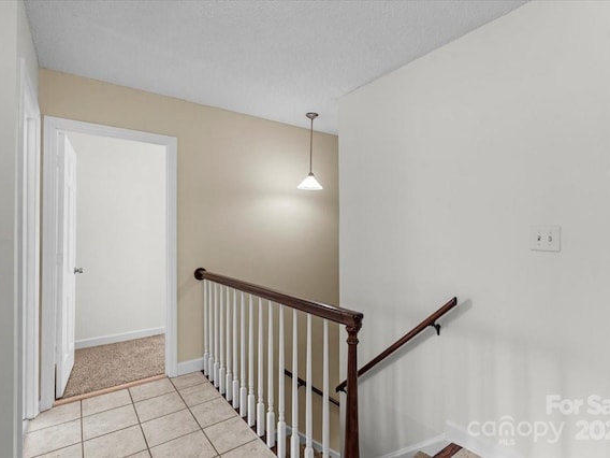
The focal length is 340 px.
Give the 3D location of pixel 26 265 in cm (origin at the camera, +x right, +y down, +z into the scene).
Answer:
(-153, 20, 188)

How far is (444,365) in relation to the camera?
2.00 metres

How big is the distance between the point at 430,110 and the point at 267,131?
171 centimetres

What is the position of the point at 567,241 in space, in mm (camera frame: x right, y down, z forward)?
(1208, 57, 1515)

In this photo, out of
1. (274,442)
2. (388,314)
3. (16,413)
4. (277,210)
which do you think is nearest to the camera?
(16,413)

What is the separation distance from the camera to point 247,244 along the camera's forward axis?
3185mm

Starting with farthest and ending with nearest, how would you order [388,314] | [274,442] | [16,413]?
[388,314] → [274,442] → [16,413]

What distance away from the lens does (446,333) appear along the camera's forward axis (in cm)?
199

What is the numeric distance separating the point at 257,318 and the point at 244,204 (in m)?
1.10

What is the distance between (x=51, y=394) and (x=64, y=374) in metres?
0.26

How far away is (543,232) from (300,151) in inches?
98.9

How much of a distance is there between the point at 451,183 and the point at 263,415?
1794 millimetres

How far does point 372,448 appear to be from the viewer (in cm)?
251

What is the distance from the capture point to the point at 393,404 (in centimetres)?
232

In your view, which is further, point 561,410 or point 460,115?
point 460,115

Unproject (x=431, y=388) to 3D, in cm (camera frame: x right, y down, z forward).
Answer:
(78, 99, 207)

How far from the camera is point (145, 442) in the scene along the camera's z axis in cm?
192

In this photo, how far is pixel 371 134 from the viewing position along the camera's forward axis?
8.35 feet

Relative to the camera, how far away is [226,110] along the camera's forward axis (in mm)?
3084

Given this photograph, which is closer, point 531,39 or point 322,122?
point 531,39

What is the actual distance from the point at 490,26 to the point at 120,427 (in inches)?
124

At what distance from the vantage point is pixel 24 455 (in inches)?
71.5

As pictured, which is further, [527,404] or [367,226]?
[367,226]
